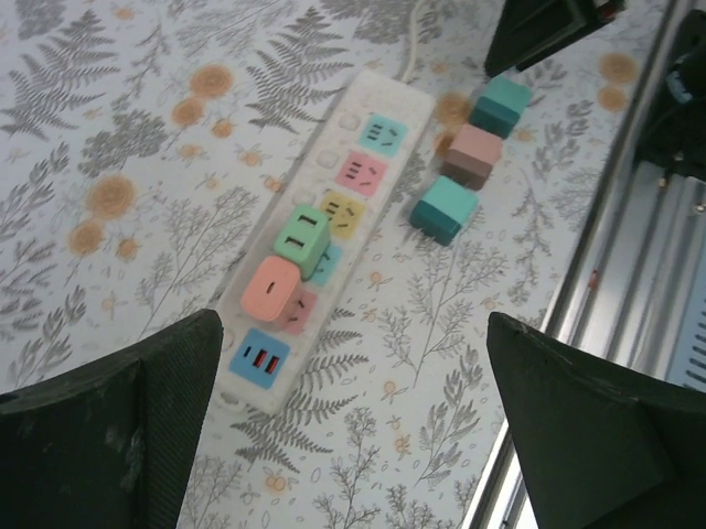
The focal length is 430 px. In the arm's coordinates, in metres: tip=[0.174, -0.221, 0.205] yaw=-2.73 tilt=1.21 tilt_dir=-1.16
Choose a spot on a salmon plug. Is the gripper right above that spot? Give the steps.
Salmon plug: at (271, 289)
Going straight down, the gripper lands at: (353, 373)
Gap right in the image: about -0.054 m
Gap up in the image: about 0.047 m
Image right, in the arm's axes = (cos(yaw), sin(yaw)) = (cos(-2.73), sin(-2.73)) = (-0.916, -0.400)
Image up, in the arm's axes = (-sin(yaw), cos(yaw)) = (0.400, -0.916)
Move = gap right * image right + gap up * image up = -0.054 * (-0.916, -0.400) + 0.047 * (0.400, -0.916) = (0.068, -0.021) m
New position = tip + move = (0.174, -0.221) + (0.068, -0.021) = (0.242, -0.242) m
Distance to move = sqrt(0.068^2 + (-0.021)^2) = 0.071 m
Lined up (within 0.02 m)? 0.071 >= 0.02, so no
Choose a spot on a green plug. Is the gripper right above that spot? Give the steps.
Green plug: at (301, 233)
Going straight down, the gripper lands at: (353, 373)
Gap right in the image: about -0.035 m
Gap up in the image: about 0.085 m
Image right, in the arm's axes = (cos(yaw), sin(yaw)) = (cos(-2.73), sin(-2.73)) = (-0.916, -0.400)
Image up, in the arm's axes = (-sin(yaw), cos(yaw)) = (0.400, -0.916)
Move = gap right * image right + gap up * image up = -0.035 * (-0.916, -0.400) + 0.085 * (0.400, -0.916) = (0.066, -0.064) m
New position = tip + move = (0.174, -0.221) + (0.066, -0.064) = (0.240, -0.285) m
Distance to move = sqrt(0.066^2 + (-0.064)^2) = 0.092 m
Lined up (within 0.02 m)? 0.092 >= 0.02, so no
